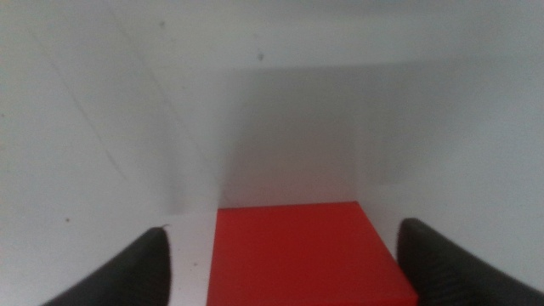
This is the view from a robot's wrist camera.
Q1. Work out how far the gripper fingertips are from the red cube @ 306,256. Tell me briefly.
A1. The distance from the fingertips to the red cube @ 306,256 is 0.9 cm.

